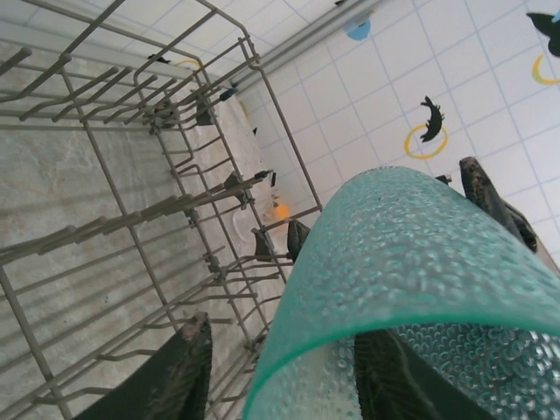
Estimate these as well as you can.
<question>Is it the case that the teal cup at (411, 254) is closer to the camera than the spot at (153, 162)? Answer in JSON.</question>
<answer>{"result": true}</answer>
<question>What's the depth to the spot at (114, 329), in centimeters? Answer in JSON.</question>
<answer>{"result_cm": 30.0}</answer>
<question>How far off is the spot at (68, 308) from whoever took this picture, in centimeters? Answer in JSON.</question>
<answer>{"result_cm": 27.4}</answer>
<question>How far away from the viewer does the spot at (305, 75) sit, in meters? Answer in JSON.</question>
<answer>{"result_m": 0.723}</answer>
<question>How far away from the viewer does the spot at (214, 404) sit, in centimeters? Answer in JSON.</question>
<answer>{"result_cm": 33.9}</answer>
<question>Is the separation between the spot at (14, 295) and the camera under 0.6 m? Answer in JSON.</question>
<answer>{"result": true}</answer>
